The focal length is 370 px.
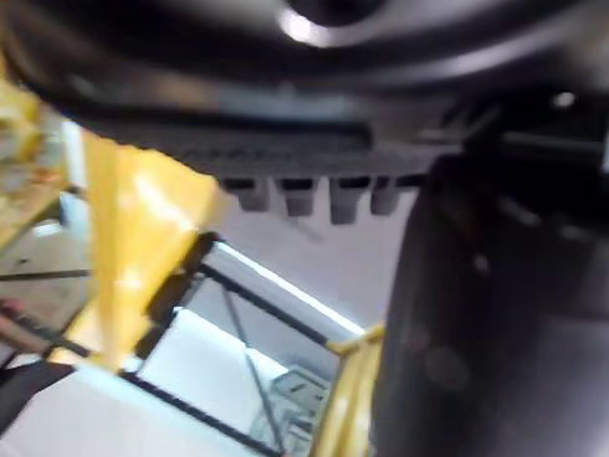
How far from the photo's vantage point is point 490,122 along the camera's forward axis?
5.1 centimetres

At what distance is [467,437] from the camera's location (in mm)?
51

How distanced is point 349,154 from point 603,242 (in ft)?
0.126

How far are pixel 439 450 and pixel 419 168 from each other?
48 millimetres

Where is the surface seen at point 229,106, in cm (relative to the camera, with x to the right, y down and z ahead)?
(-1.0, -1.6, 5.1)

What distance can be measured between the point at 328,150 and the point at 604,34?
3.7 cm

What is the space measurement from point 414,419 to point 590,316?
32mm

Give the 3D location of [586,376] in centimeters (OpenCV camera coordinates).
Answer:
(3.5, 1.8, 4.3)

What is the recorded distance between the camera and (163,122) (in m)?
0.055

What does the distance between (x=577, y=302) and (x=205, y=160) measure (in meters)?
0.062

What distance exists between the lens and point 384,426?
6.6 centimetres

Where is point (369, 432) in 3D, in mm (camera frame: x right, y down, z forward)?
(14, 43, 75)

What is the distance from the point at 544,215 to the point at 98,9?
0.057 meters

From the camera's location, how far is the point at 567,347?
43 millimetres

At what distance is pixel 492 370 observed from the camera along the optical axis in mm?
47

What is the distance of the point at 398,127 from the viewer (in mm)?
54

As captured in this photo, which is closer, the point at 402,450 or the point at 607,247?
the point at 607,247

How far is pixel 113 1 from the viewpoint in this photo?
0.045 m

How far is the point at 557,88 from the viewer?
0.152 ft
